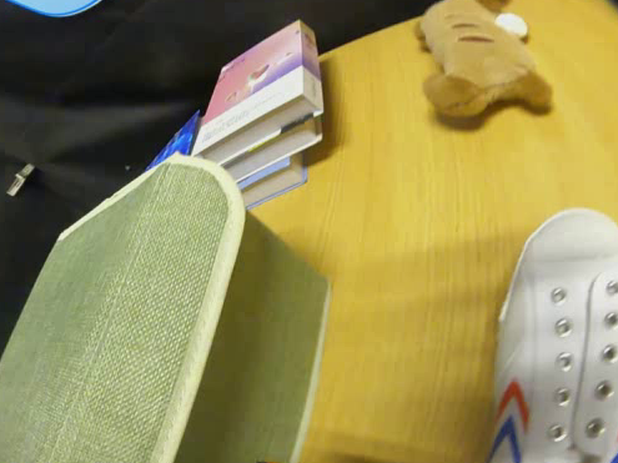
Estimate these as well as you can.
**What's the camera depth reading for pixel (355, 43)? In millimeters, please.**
643 millimeters.

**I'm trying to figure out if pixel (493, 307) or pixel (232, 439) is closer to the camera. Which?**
Pixel (232, 439).

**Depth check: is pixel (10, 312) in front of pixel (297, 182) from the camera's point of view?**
No.

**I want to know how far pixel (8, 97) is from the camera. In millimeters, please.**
798 millimeters.

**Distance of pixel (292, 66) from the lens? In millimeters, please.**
425 millimeters.

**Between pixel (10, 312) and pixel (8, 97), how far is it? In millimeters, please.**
658 millimeters.

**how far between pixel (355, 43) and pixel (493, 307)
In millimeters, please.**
572 millimeters.

